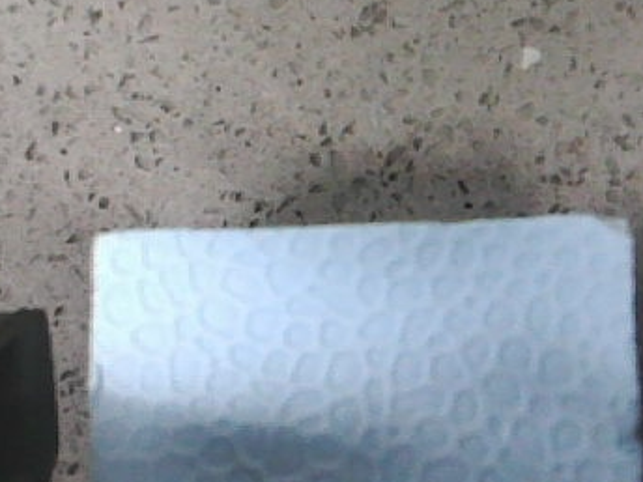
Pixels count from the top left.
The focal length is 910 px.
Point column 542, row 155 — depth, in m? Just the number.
0.159
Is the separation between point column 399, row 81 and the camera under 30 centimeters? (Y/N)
Y
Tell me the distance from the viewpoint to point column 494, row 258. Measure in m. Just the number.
0.099
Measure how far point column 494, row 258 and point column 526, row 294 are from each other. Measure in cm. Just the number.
0.5
